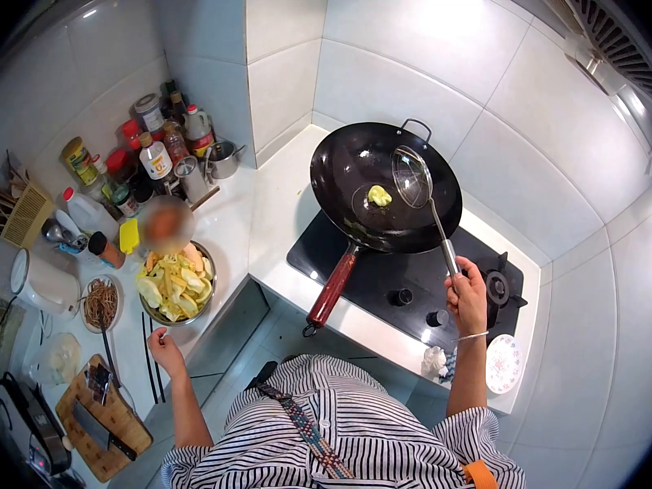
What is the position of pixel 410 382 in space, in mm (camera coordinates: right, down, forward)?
(471, 769, 1182)

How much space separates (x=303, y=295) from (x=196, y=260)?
10.75 inches

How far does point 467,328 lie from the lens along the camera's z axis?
0.327 m

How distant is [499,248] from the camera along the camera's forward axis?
75.6cm

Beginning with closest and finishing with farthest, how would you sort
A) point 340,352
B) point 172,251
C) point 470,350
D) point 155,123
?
point 470,350
point 172,251
point 155,123
point 340,352

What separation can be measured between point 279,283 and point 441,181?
0.478 m

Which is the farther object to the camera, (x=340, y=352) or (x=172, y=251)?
(x=340, y=352)

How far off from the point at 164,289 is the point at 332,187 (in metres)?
0.442

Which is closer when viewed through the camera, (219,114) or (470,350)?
(470,350)

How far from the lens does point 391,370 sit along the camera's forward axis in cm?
117.1

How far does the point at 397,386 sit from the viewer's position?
1213 mm

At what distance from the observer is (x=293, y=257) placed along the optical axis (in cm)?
64.9

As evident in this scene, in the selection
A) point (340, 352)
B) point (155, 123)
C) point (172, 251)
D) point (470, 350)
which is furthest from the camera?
point (340, 352)

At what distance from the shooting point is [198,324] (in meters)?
0.539

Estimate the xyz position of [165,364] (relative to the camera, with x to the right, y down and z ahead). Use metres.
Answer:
(-0.314, 0.235, 0.373)

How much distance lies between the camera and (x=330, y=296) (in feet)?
1.331

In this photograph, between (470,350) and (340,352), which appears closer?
(470,350)

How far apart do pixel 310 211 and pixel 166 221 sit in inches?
16.81

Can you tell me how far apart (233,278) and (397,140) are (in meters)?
0.607

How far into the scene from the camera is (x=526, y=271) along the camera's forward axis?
0.736 metres

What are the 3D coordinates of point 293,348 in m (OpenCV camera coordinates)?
(-0.176, 0.560, 1.259)

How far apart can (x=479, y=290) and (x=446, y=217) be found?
19.2 cm

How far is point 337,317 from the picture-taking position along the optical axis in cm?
58.1
